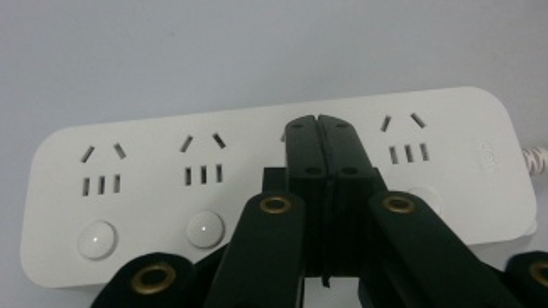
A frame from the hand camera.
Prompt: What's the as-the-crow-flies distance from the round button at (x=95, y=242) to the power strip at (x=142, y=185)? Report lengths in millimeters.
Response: approx. 28mm

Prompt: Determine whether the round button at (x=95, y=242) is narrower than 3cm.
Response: yes

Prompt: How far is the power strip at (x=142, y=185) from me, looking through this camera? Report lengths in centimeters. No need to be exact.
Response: approx. 15cm

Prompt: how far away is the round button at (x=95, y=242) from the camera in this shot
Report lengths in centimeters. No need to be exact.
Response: approx. 14cm

